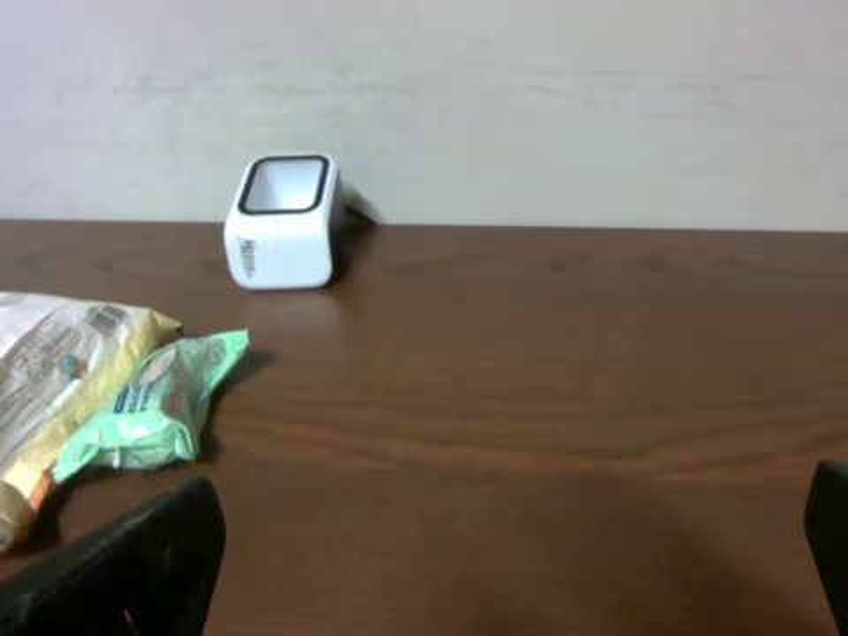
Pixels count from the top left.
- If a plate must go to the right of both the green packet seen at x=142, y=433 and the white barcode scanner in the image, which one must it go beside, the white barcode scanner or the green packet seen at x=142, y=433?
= the white barcode scanner
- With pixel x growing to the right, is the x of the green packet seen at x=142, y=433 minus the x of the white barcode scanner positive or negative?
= negative
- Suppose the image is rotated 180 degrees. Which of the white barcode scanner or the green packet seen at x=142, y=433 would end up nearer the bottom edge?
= the white barcode scanner
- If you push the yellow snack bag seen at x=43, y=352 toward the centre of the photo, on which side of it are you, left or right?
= left
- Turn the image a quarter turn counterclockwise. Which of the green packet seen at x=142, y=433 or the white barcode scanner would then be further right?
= the green packet
